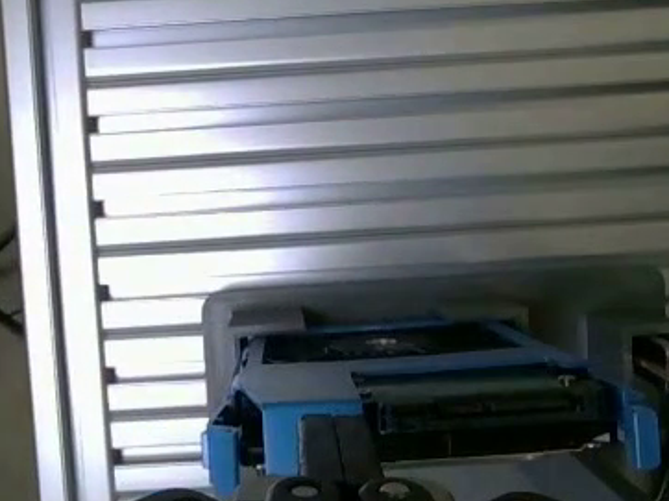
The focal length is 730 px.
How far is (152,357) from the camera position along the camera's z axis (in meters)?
0.34

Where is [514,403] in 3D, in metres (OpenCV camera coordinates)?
(0.048, 0.041, 0.201)

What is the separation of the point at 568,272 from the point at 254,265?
0.491ft

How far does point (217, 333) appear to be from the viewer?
13.42 inches

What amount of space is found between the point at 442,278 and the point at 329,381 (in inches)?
5.96

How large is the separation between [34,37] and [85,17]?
27 millimetres

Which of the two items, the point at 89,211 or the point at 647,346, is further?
the point at 89,211

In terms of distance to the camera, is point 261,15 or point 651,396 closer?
point 651,396

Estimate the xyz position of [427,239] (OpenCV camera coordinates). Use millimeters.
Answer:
(44, -5, 350)

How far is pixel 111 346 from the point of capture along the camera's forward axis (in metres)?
0.34

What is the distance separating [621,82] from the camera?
1.153 feet

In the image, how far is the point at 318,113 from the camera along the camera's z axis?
342 millimetres

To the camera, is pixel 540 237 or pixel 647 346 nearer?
pixel 647 346

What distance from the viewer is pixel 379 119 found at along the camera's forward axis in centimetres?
34.4

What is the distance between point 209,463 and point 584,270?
232 millimetres

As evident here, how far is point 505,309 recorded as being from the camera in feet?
1.02

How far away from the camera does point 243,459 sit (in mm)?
190

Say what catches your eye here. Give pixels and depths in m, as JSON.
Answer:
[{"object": "holder", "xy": [425, 296], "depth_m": 0.351}]
